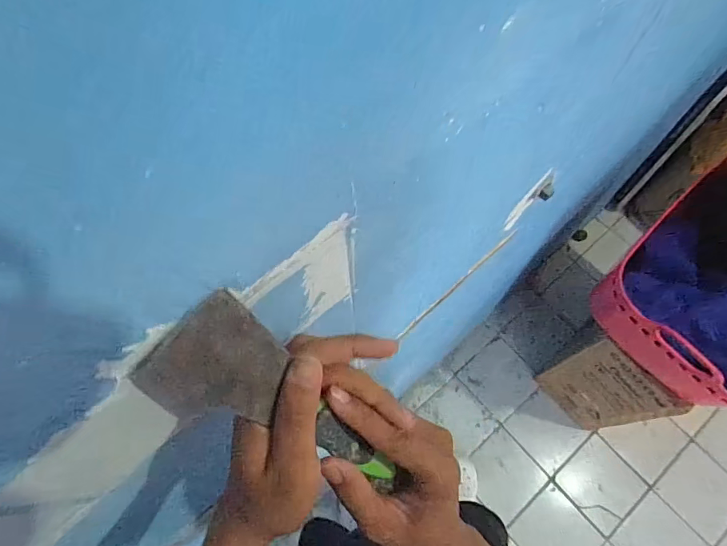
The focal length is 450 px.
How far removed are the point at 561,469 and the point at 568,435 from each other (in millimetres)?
109

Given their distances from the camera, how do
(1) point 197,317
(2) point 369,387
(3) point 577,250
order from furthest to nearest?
(3) point 577,250, (2) point 369,387, (1) point 197,317

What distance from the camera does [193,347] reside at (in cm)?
20.1

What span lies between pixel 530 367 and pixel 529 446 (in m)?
0.24

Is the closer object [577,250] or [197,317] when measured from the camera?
[197,317]

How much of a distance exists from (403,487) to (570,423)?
1286 millimetres

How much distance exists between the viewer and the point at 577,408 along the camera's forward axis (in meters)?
1.32

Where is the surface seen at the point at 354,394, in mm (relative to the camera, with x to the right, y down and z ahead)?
(-5, 67, 250)

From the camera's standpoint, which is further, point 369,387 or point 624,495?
point 624,495

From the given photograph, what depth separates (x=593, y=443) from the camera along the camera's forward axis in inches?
52.92

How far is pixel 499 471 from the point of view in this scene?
1.35 metres

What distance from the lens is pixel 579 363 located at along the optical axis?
3.869ft

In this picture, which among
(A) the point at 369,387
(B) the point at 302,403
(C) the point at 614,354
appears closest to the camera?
(B) the point at 302,403

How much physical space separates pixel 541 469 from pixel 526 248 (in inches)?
26.82

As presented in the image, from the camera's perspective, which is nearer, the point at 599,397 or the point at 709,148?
the point at 599,397

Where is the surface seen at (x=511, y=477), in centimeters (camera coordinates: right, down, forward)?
(44.2, 61.2, 134.7)

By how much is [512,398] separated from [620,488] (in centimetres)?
36.5

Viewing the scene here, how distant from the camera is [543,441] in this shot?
1.39m

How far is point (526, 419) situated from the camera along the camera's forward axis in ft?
4.59

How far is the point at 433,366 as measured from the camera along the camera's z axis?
141.8 cm

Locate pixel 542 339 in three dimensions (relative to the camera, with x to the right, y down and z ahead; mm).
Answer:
(580, 214, 1458)

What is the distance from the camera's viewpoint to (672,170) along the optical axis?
146.9 cm

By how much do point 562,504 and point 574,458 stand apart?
0.14 meters
